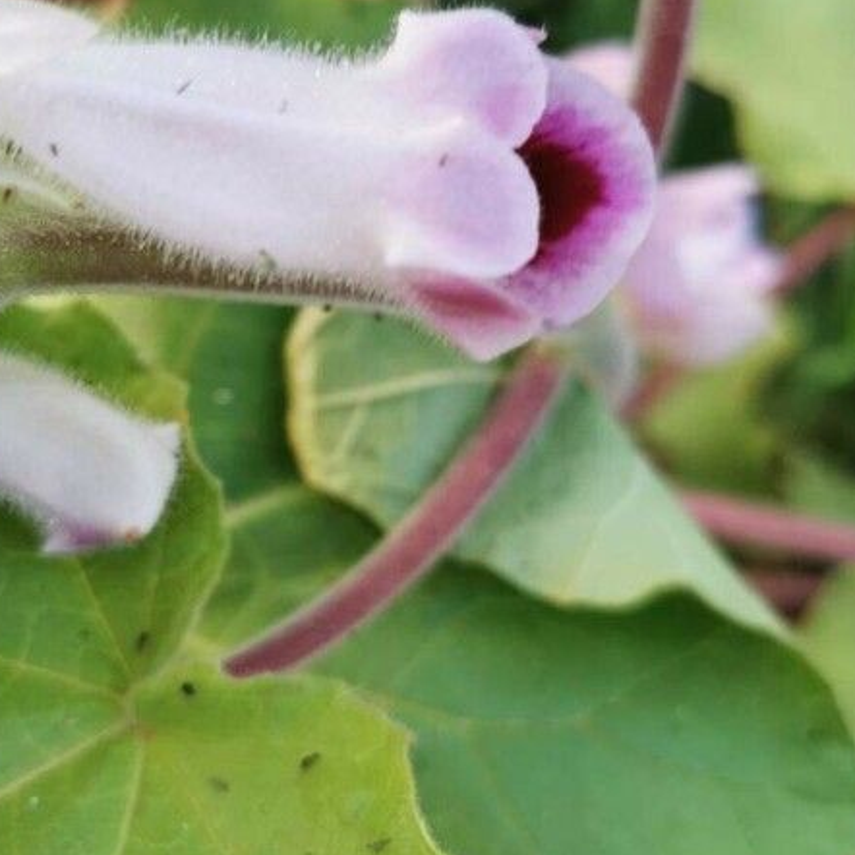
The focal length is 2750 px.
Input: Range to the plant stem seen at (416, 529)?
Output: 182 mm
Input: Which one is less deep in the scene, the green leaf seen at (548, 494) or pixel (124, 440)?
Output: Pixel (124, 440)
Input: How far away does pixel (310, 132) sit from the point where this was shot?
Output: 135 mm
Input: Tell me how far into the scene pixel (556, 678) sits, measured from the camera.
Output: 185 mm
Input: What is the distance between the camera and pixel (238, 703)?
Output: 162 mm
